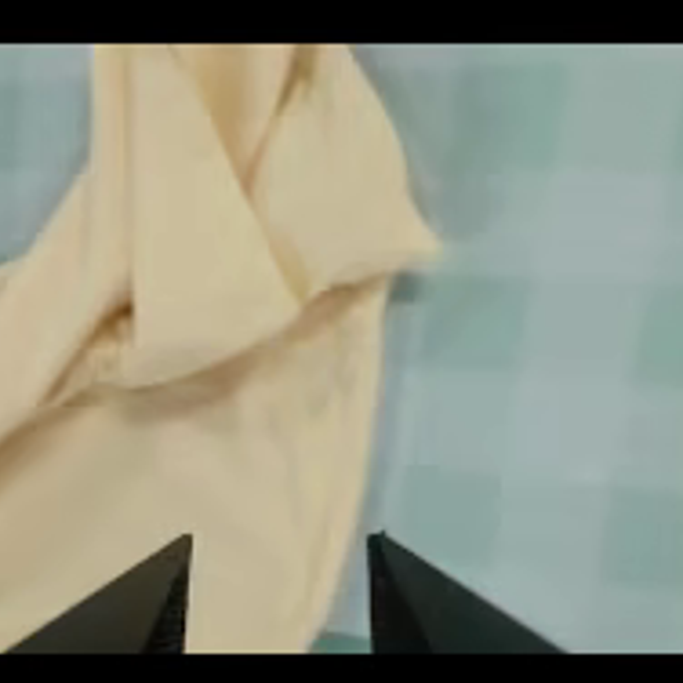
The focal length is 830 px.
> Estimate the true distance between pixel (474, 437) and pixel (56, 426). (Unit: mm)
193 mm
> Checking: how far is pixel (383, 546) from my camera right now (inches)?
7.2 in
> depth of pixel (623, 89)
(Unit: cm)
31.2 cm
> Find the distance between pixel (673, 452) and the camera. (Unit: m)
0.319 m
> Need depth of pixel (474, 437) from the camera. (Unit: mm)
337 mm
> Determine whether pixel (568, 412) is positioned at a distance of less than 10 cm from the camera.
nope
